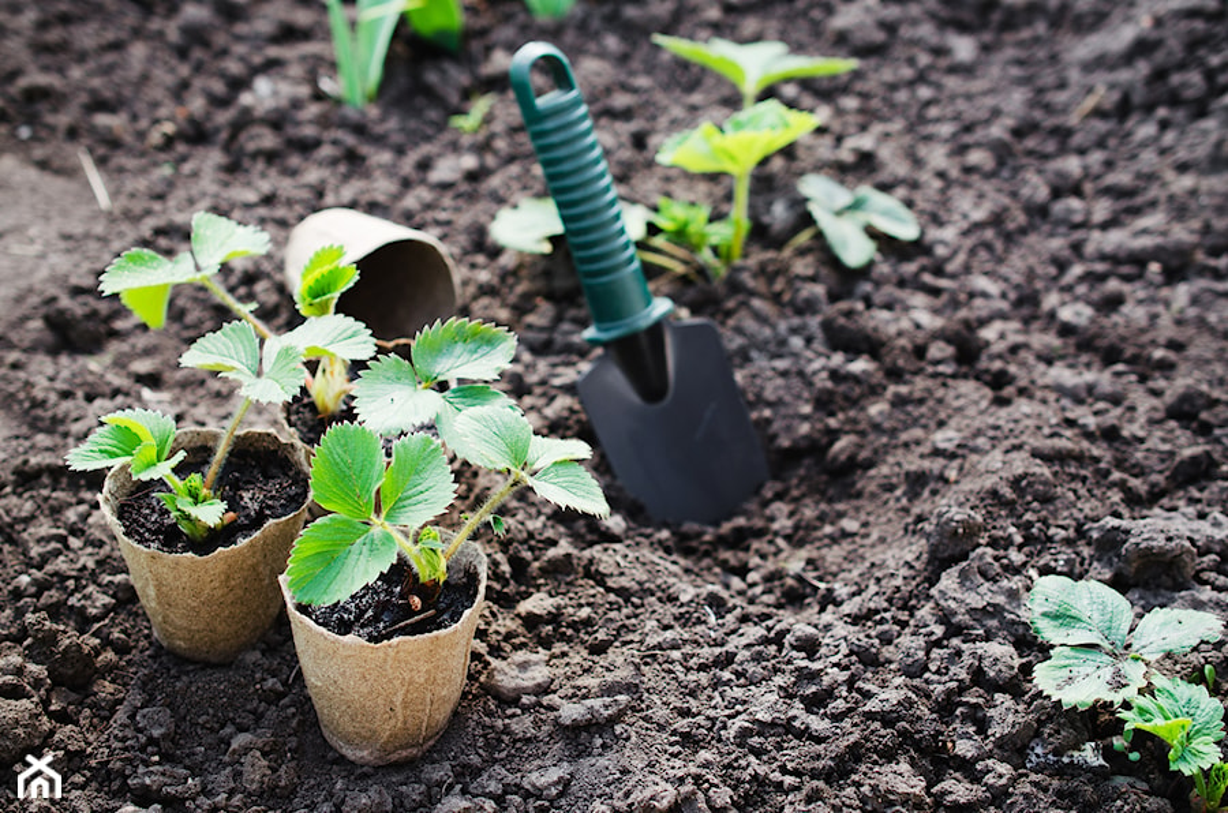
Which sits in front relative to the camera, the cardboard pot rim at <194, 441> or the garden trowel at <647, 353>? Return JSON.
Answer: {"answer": "cardboard pot rim"}
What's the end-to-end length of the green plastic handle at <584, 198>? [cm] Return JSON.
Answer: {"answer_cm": 13.5}
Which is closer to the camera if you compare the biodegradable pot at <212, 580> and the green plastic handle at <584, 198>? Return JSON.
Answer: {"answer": "biodegradable pot"}
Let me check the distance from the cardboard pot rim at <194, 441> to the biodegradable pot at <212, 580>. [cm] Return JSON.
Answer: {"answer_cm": 5.9}
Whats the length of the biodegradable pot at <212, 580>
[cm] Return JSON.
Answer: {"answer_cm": 8.3}
